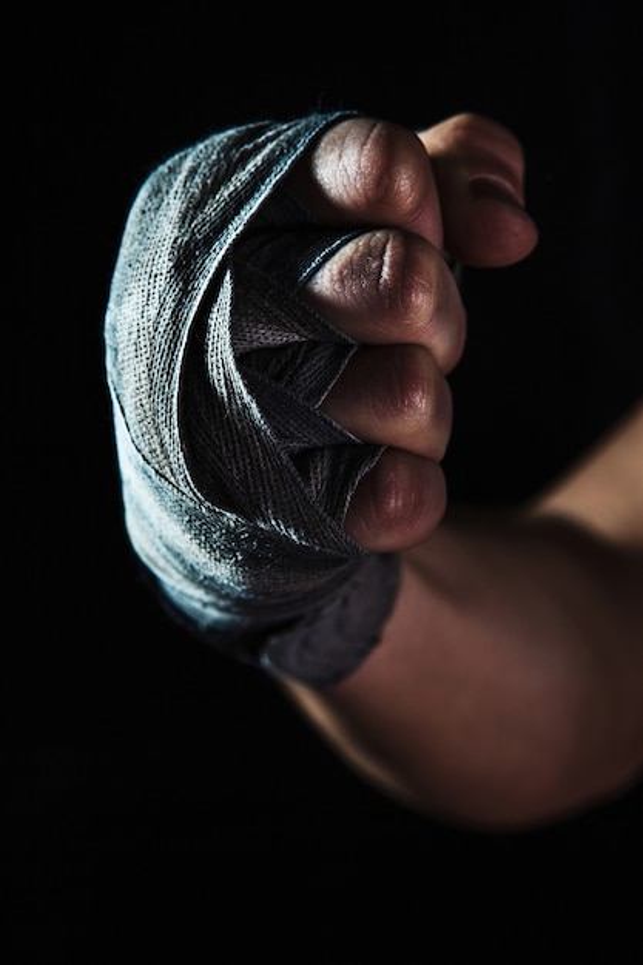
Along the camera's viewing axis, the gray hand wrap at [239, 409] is 370 millimetres out.
